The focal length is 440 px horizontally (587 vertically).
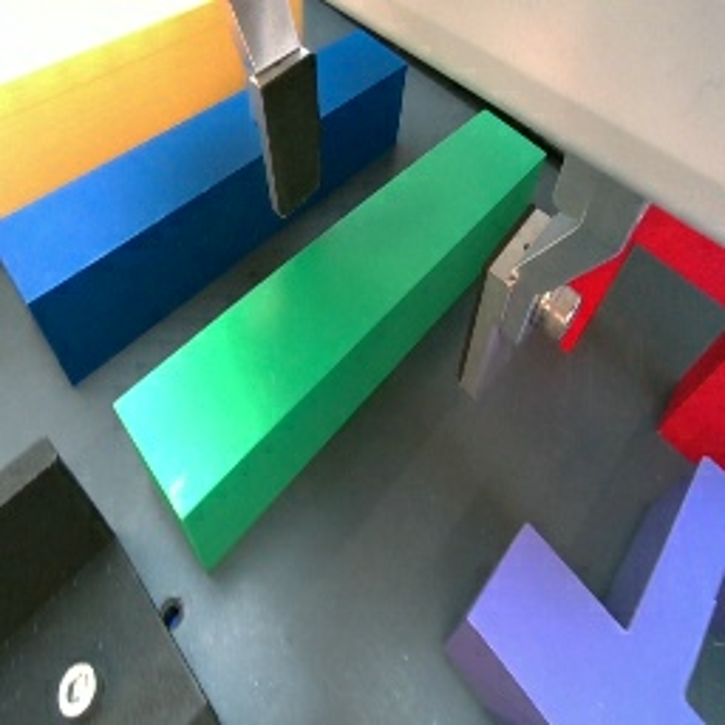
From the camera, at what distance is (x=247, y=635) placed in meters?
0.139

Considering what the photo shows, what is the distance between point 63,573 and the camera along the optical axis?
0.430ft

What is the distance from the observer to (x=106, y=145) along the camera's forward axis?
0.692 ft

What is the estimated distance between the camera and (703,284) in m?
0.152

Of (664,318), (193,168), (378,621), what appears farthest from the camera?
(664,318)

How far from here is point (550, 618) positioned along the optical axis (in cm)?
12.0

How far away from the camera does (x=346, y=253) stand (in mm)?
168

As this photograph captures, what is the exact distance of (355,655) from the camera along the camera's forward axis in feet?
0.456

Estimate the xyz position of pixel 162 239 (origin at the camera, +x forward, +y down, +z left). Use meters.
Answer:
(0.173, -0.036, 0.075)

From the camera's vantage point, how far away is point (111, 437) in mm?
165

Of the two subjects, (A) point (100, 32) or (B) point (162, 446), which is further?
(A) point (100, 32)

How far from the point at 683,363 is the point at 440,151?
0.452 feet

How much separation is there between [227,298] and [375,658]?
0.419ft

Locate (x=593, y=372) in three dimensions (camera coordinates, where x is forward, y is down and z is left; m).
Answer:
(0.200, 0.004, -0.109)

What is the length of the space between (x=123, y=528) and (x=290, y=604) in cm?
6.1

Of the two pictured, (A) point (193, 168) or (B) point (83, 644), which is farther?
(A) point (193, 168)

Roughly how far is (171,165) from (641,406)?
217 mm

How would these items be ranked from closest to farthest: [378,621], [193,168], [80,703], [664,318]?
[80,703] → [378,621] → [193,168] → [664,318]

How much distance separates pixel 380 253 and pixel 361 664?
0.108 metres

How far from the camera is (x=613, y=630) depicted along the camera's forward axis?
0.394 ft

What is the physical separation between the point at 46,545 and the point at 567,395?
7.66 inches

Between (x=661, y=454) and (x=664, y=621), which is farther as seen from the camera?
(x=661, y=454)

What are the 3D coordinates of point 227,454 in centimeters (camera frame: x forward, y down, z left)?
(12.6, 2.0, 3.6)
